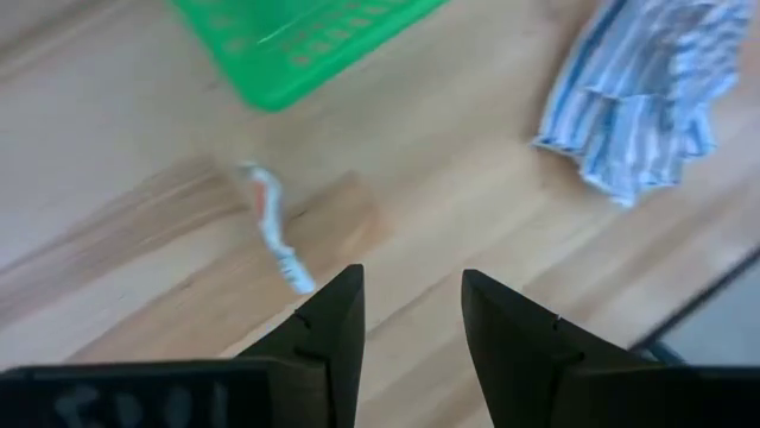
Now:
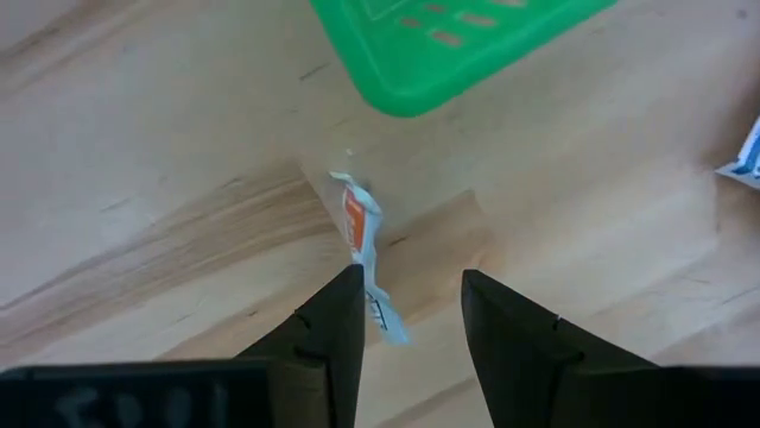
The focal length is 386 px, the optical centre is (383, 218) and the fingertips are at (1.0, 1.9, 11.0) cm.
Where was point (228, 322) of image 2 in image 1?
[165, 296]
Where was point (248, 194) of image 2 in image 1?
[172, 184]
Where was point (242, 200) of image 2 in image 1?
[168, 189]
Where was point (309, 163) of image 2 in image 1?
[220, 155]
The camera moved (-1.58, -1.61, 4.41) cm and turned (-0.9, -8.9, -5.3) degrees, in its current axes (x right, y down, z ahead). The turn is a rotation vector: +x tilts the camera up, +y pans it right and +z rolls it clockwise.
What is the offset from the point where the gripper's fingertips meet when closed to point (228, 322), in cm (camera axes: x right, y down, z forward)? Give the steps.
Match in image 1: (165, 296)
Lens distortion: small
Without the rotation = (165, 296) rotated by (0.9, 8.9, 5.3) degrees = (233, 268)
Disparity in y = 268 − 322 = -54 px
Pixels from centre = 268 − 218 = 50 px
Depth = (focal length × move down − pixels from centre × move ahead) / disparity = (386 × (-1.61) − 50 × 4.41) / (-54) = (-621.46 − 220.5) / (-54) = -841.96 / (-54) = 15.6 cm
Right of the camera = (x − centre x) × depth / focal length = (228 − 383) × 15.6 / 386 = -6.3 cm
Down from the camera = (y − centre y) × depth / focal length = (322 − 218) × 15.6 / 386 = 4.2 cm
Offset = (right, down, depth) − fingertips = (-6.3, 4.2, 15.6) − (1.0, 1.9, 11.0) = (-7.3, 2.3, 4.6) cm
Between the fingers? no
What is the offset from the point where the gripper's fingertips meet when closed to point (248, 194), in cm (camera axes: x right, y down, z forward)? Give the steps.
Match in image 1: (172, 184)
Lens distortion: small
Without the rotation = (172, 184) rotated by (0.9, 8.9, 5.3) degrees = (248, 165)
Disparity in y = 165 − 194 = -29 px
Pixels from centre = 165 − 218 = -53 px
Depth = (focal length × move down − pixels from centre × move ahead) / disparity = (386 × (-1.61) − (-53) × 4.41) / (-29) = (-621.46 − (-233.73)) / (-29) = -387.73 / (-29) = 13.4 cm
Right of the camera = (x − centre x) × depth / focal length = (248 − 383) × 13.4 / 386 = -4.7 cm
Down from the camera = (y − centre y) × depth / focal length = (194 − 218) × 13.4 / 386 = -0.8 cm
Offset = (right, down, depth) − fingertips = (-4.7, -0.8, 13.4) − (1.0, 1.9, 11.0) = (-5.7, -2.7, 2.4) cm
Between the fingers? no
